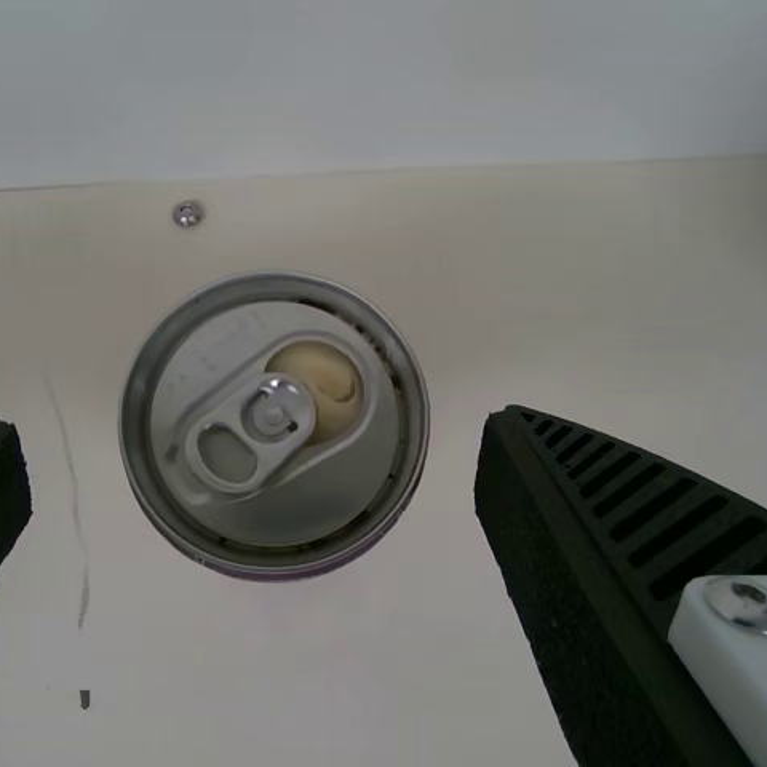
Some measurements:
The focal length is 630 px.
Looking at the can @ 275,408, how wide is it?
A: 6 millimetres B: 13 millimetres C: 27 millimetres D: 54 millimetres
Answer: D: 54 millimetres
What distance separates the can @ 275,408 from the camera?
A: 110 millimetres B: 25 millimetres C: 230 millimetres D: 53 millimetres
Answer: A: 110 millimetres
